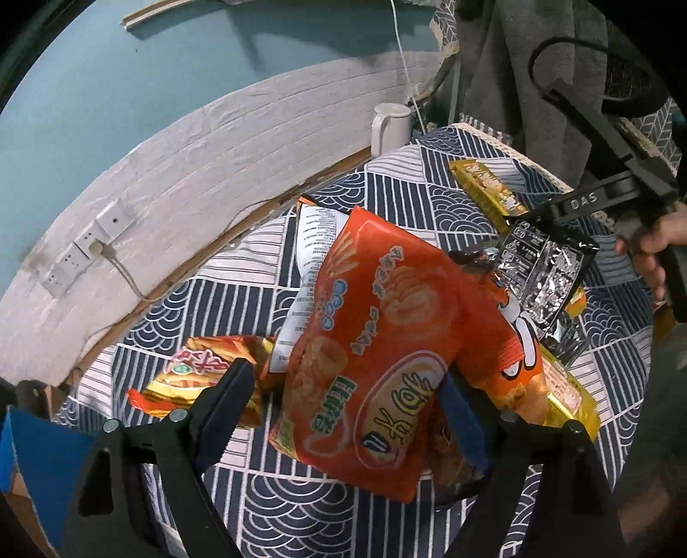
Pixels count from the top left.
Between the small orange-yellow packet at (201, 378) and the point at (528, 395), which is at greater depth? The small orange-yellow packet at (201, 378)
Distance between the black foil packet at (545, 274) and the white packet at (313, 249) please Around 16.7 cm
Quick one: the white kettle at (390, 128) or the big orange chip bag at (369, 343), which is farther out from the camera? The white kettle
Farther one, the point at (280, 250) or the black foil packet at (545, 274)? The point at (280, 250)
Please report the distance between the lens and the white packet at (313, 249). Around 17.1 cm
